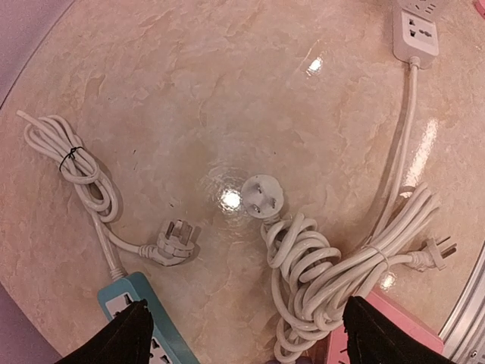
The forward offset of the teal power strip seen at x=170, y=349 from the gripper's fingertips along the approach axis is 2.4 inches.
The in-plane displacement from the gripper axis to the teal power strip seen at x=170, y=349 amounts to 2.7 inches left and 5.8 inches down.
